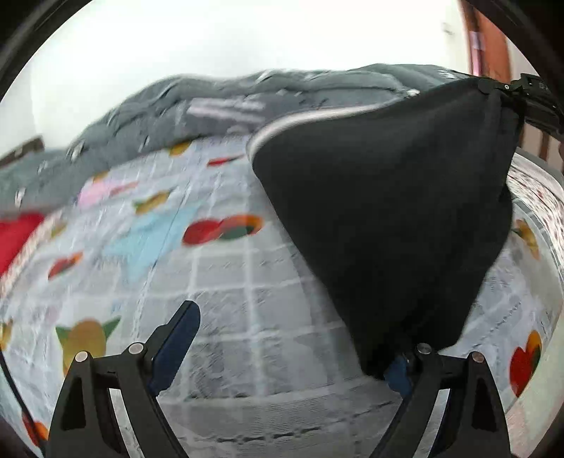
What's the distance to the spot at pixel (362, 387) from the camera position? 91 mm.
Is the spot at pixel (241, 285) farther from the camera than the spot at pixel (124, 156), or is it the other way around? The spot at pixel (124, 156).
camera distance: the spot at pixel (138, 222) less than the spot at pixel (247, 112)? Yes.
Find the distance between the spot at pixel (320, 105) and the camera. 426 mm.
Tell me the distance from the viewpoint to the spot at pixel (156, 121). 423 mm.
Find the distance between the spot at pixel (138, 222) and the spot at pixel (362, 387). 289 mm.
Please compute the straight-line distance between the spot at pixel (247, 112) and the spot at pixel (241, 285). 419 mm.
